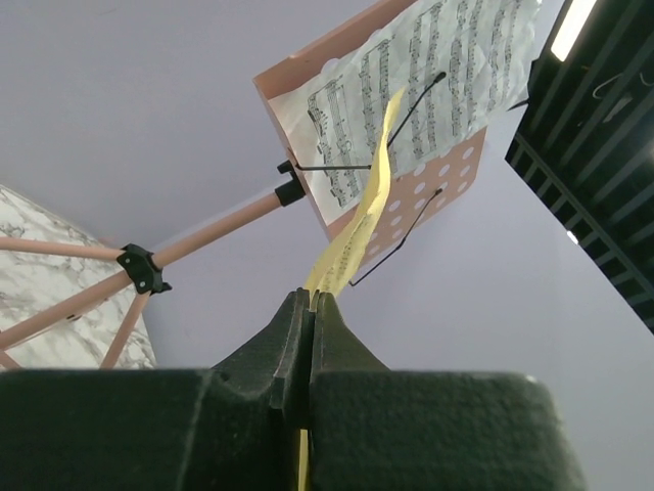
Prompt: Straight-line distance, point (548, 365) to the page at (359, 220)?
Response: Approx. 0.780 meters.

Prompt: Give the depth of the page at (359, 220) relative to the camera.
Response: Approx. 0.160 meters.

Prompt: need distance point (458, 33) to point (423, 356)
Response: Approx. 0.635 meters.

